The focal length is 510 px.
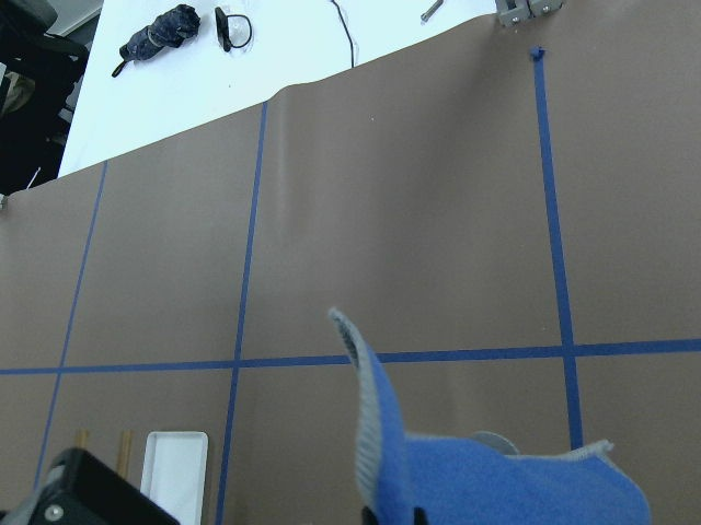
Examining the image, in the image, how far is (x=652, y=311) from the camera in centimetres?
42.9

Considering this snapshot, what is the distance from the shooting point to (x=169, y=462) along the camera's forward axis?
664mm

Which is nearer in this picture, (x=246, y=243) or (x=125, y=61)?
(x=246, y=243)

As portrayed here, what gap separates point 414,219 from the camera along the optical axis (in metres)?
0.580

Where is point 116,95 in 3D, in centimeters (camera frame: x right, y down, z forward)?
(-58.2, -40.9, 125.2)

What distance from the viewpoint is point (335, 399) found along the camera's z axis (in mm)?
564

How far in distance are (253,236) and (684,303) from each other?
51.0 centimetres

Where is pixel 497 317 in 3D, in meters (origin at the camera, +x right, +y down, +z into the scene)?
(0.143, 0.056, 0.496)

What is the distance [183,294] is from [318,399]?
294 mm

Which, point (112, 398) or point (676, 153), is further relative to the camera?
point (112, 398)

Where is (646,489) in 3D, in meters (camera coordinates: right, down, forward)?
(0.231, 0.179, 0.394)

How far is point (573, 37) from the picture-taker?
0.540 meters

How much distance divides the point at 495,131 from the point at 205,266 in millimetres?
443

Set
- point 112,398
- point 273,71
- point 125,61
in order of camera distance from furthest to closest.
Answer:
1. point 125,61
2. point 273,71
3. point 112,398

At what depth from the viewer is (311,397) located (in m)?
0.581

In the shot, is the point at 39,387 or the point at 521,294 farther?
the point at 39,387

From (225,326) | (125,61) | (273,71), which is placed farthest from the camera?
(125,61)

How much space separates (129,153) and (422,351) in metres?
0.711

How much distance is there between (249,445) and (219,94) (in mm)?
718

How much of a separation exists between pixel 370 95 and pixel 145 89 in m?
0.751

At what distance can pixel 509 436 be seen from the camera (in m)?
0.458

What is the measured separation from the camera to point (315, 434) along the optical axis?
1.849ft

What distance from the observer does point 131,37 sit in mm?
1215
